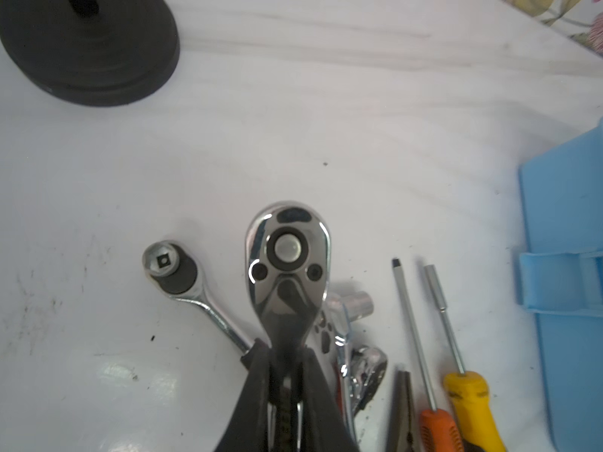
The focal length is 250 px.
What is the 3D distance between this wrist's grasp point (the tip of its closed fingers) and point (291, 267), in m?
0.04

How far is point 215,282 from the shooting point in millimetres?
170

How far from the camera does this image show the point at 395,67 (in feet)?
0.88

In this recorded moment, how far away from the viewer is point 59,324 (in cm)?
13.9

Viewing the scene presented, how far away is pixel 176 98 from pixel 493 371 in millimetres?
324

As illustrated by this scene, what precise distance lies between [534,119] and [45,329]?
487 mm

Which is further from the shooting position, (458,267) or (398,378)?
(458,267)

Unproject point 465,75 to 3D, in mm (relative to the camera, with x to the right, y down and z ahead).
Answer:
(185, -160, 297)

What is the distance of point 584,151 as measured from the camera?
228mm

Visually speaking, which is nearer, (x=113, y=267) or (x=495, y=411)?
(x=113, y=267)

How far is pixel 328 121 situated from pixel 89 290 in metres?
0.21

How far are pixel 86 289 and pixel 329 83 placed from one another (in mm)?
242

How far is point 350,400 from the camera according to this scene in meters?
0.16

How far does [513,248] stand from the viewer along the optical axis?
0.26m

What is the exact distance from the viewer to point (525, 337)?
0.770 feet

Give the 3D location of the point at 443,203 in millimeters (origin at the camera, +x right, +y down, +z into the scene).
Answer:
(130, -20, 244)

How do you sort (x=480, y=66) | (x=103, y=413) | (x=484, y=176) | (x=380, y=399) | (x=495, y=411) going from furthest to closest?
1. (x=480, y=66)
2. (x=484, y=176)
3. (x=495, y=411)
4. (x=380, y=399)
5. (x=103, y=413)

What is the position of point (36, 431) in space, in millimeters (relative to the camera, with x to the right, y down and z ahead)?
(-140, 101, 127)

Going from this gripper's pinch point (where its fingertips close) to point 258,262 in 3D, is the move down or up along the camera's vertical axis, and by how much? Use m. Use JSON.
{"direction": "up", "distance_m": 0.037}

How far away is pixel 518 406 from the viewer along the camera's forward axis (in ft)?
0.71

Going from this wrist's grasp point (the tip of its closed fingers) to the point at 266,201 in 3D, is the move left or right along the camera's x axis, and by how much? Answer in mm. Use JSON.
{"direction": "left", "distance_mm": 21}

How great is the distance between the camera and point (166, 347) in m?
0.15

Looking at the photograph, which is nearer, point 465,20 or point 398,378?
point 398,378

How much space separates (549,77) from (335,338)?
427 millimetres

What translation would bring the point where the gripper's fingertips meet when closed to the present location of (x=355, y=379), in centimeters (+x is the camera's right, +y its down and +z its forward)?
(4.0, 4.0, 6.7)

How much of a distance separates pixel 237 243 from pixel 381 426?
0.506ft

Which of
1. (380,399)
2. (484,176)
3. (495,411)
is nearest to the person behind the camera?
(380,399)
